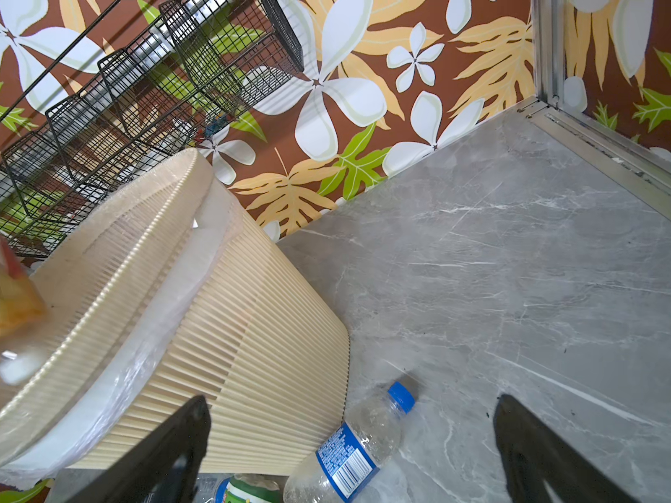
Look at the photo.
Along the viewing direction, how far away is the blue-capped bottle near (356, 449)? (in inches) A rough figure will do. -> 11 inches
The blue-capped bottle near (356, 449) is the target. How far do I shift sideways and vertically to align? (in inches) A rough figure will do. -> Right: 0 inches and down: 8 inches
